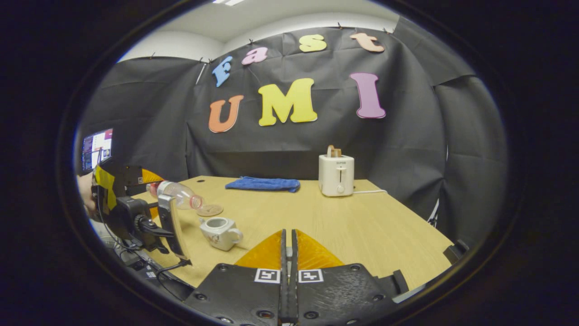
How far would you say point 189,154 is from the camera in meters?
1.02

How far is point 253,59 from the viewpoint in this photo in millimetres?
823

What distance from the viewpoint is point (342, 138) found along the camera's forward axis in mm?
691

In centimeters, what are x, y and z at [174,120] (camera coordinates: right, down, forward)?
(-103.0, -46.7, 89.8)

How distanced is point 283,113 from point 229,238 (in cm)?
76.0

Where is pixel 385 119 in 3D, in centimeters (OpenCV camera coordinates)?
(47.6, -27.2, 57.9)

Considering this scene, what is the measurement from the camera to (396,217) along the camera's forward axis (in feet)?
0.98

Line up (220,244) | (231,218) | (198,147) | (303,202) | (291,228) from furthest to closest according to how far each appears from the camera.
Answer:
(198,147), (303,202), (231,218), (291,228), (220,244)

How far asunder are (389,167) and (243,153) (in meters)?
0.85

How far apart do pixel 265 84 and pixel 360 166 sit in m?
0.83

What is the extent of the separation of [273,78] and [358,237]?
40.29 inches

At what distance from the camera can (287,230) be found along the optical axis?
31.4cm

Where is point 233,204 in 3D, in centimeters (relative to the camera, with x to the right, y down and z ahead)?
(-20.6, 15.5, 47.4)

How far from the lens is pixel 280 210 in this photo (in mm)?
436

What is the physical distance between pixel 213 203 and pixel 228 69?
4.078ft

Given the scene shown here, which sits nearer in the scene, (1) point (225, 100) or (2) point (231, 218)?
(2) point (231, 218)

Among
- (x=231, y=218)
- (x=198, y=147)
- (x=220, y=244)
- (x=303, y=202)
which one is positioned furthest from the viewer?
(x=198, y=147)

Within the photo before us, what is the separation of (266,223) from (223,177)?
2.430 feet

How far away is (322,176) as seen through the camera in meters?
0.57

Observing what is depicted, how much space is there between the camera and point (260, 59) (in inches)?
31.62

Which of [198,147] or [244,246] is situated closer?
[244,246]

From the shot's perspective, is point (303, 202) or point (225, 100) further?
point (225, 100)

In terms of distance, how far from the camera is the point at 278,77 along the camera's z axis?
769 millimetres
